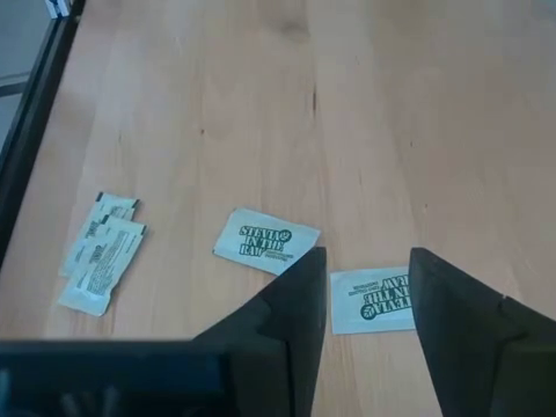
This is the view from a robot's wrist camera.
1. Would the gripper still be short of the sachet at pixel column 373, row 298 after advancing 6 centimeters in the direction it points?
yes
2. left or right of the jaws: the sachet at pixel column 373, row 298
I'm going with right.
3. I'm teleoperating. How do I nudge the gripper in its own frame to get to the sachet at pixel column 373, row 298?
Shift 1.2 centimeters to the right, 6.6 centimeters down and 8.4 centimeters forward.
